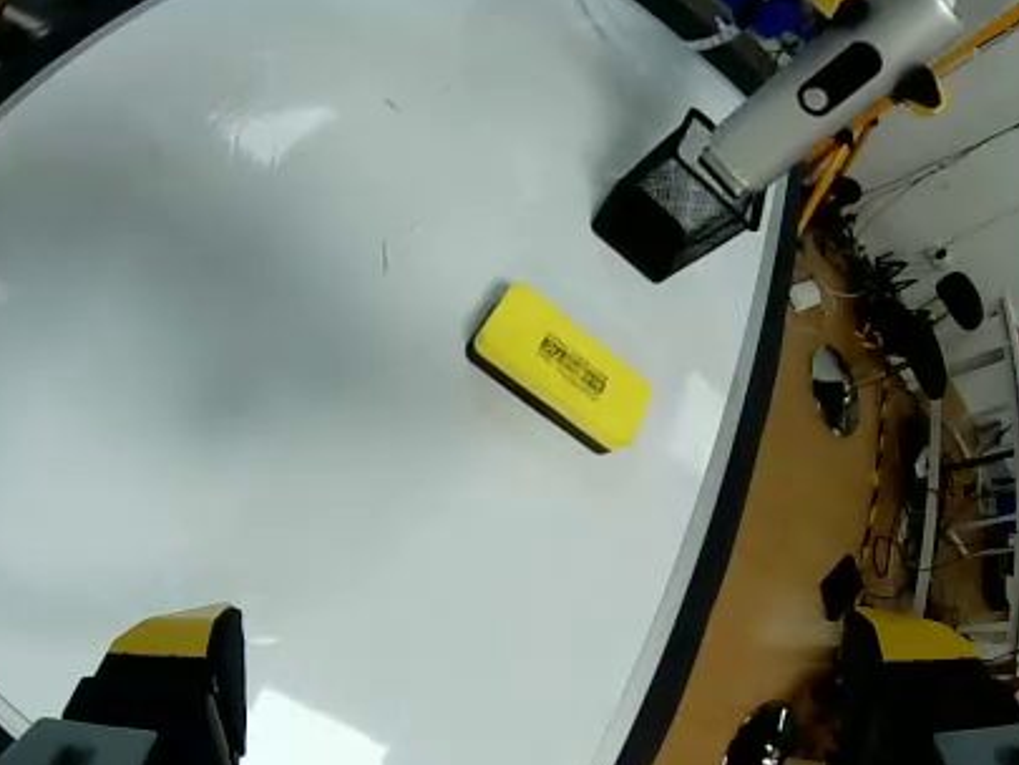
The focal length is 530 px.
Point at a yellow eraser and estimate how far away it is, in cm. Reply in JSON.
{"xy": [527, 340], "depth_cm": 29.0}
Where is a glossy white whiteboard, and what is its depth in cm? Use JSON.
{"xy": [142, 371], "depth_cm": 20.9}
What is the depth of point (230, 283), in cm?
24.3
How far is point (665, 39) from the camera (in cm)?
54.9
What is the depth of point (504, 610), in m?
0.268
